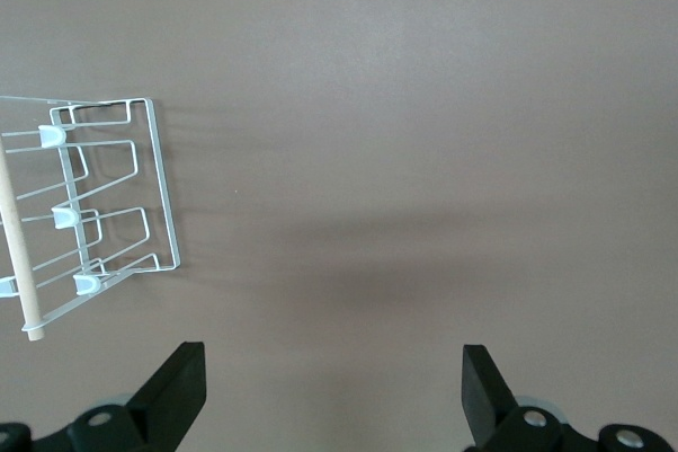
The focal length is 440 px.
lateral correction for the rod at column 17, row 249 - left
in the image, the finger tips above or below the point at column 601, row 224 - below
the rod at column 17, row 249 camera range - 41.7 centimetres
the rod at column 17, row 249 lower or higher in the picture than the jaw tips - higher
